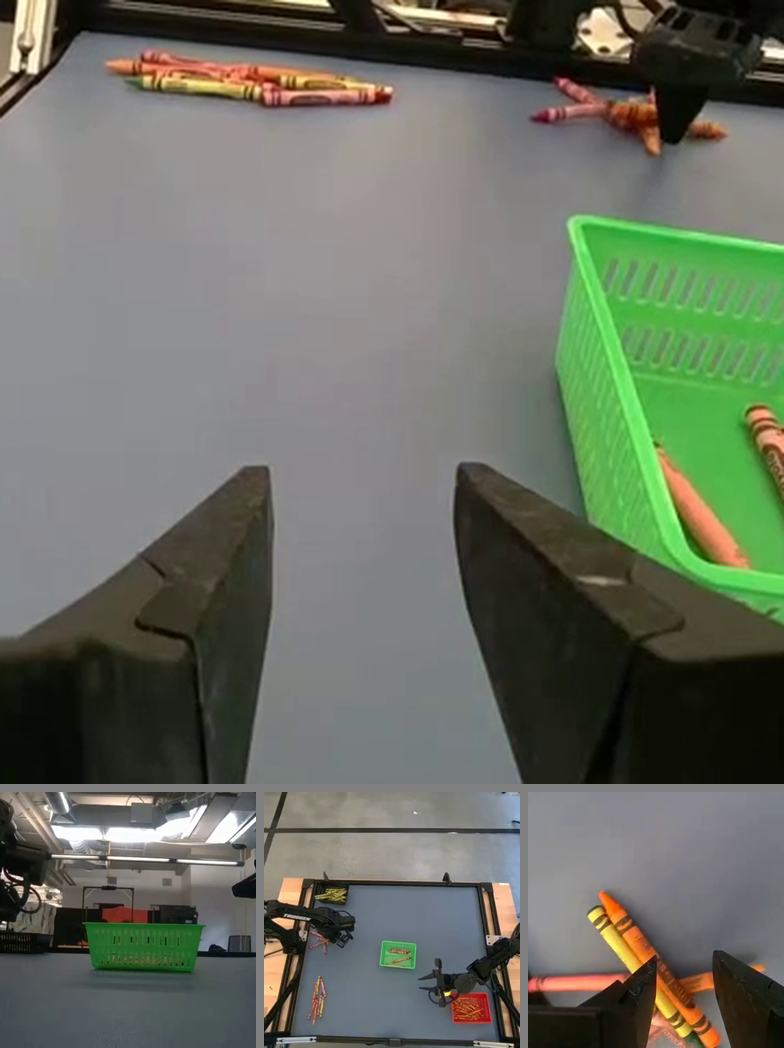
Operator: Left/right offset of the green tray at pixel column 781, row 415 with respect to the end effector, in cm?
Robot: Best guess: 16.8 cm right.
